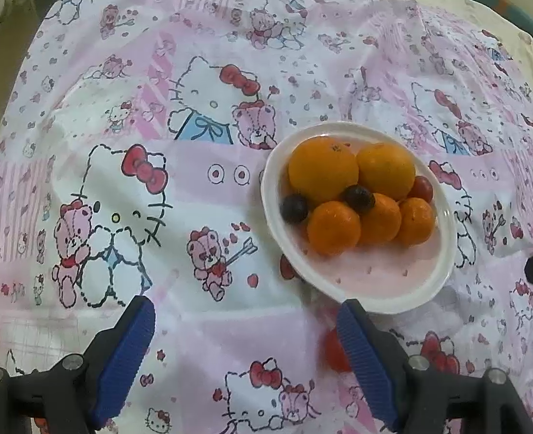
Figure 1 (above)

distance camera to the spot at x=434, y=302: 23.7 cm.
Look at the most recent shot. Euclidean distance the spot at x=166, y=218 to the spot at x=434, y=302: 24.3 cm.
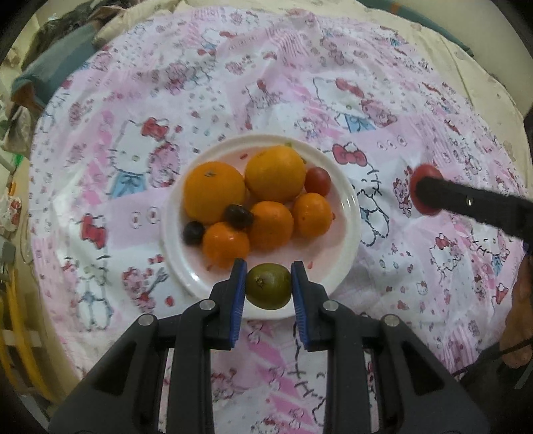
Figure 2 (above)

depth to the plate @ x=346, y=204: 20.4 cm.
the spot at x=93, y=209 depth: 17.8 cm.
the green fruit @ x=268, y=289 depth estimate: 10.5 cm.
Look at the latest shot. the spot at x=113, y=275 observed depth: 15.9 cm.
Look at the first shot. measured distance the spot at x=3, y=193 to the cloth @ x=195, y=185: 19.9 cm.
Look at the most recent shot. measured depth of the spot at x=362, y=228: 20.5 cm.
